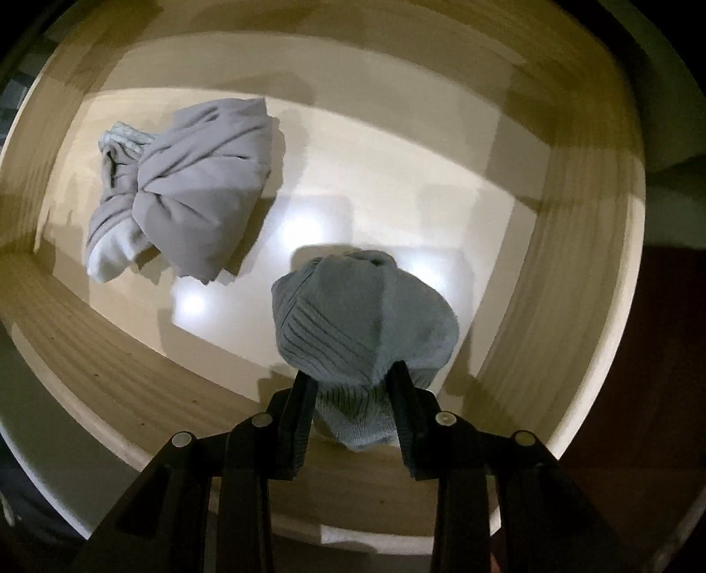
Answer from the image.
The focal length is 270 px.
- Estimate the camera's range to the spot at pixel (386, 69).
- 9.8 cm
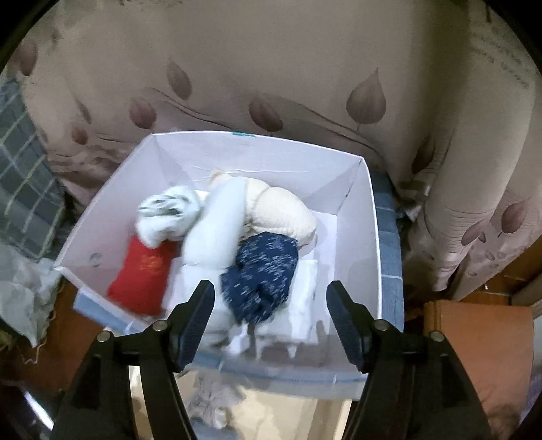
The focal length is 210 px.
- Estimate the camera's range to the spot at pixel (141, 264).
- 19.7 cm
